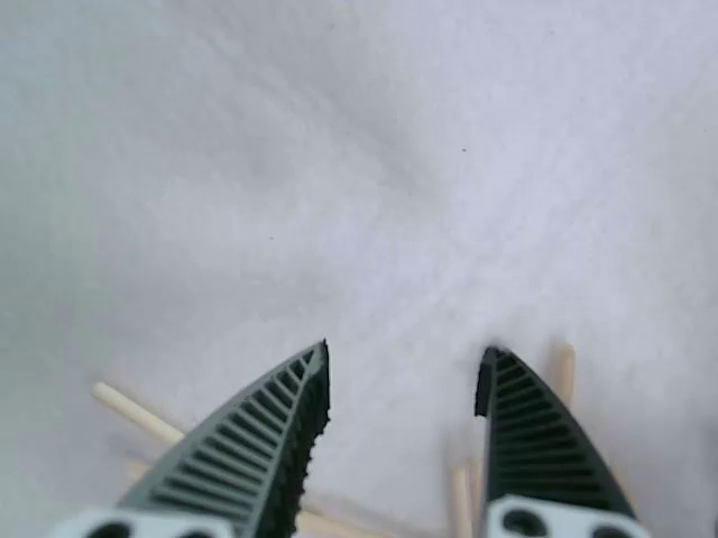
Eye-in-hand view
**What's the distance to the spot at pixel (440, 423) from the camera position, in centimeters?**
18.5 centimeters, roughly.

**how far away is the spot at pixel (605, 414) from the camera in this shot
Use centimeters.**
I'd say 18.5 centimeters.

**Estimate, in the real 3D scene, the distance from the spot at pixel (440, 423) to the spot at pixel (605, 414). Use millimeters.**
Straight line: 60 millimeters.

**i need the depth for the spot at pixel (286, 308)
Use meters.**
I'd say 0.174 meters.

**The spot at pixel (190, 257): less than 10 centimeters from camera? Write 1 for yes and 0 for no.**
0

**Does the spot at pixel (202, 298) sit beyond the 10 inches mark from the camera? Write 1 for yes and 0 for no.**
0

